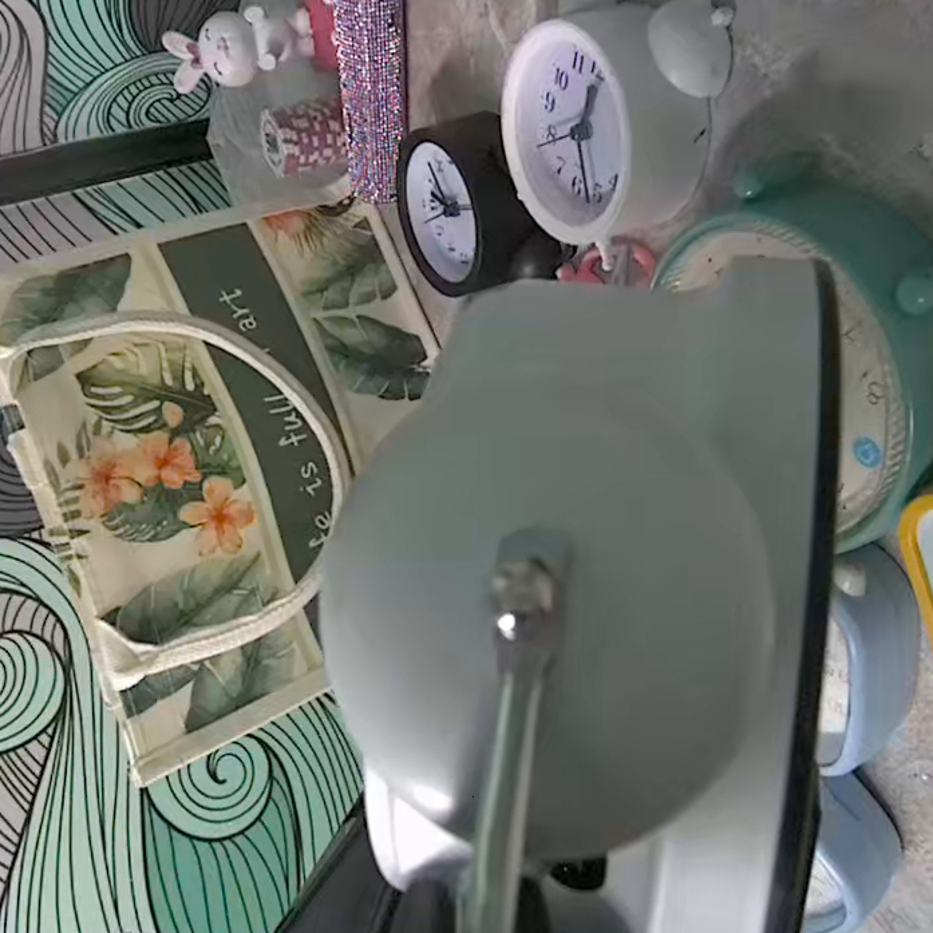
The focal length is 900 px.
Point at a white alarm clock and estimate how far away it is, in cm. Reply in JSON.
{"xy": [613, 79], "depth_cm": 34.5}
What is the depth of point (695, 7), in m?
0.34
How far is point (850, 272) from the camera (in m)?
0.29
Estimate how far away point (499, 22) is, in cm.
45.3
